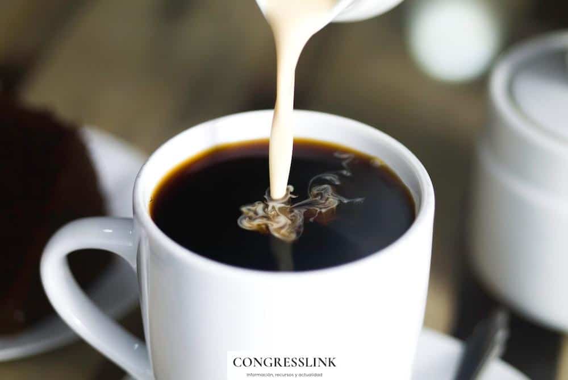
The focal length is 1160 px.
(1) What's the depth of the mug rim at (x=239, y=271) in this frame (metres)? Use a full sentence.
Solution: From where the picture was taken, the mug rim at (x=239, y=271) is about 0.302 metres away.
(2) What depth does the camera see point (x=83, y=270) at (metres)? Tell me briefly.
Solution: The camera depth at point (x=83, y=270) is 0.426 metres.
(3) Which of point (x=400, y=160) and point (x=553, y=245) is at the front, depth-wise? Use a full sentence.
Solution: Between point (x=400, y=160) and point (x=553, y=245), the lens is nearest to point (x=400, y=160).
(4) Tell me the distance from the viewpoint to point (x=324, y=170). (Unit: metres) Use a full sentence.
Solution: From the look of it, point (x=324, y=170) is 0.358 metres from the camera.
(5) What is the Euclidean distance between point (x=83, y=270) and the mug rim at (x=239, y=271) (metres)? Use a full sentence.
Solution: Between point (x=83, y=270) and the mug rim at (x=239, y=271), the distance is 0.140 metres.
